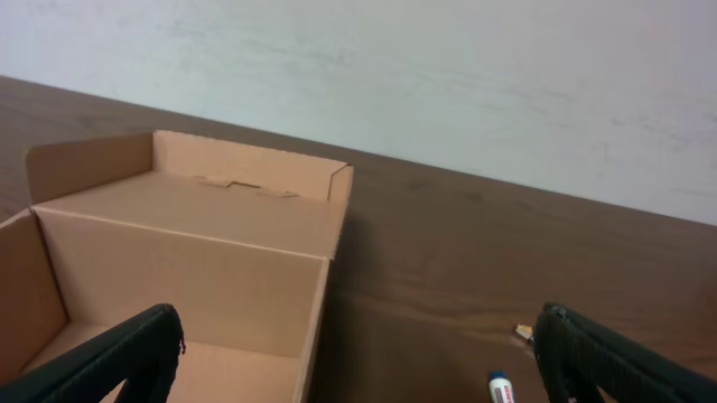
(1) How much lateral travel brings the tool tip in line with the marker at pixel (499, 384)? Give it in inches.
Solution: Estimate: 4.1 in right.
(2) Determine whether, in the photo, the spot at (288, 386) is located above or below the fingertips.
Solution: The spot at (288, 386) appears below the fingertips in the photo.
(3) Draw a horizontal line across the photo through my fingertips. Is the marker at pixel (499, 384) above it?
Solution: No.
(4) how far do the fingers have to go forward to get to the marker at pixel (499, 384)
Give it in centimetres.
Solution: Roughly 11.1 cm ahead of the tips.
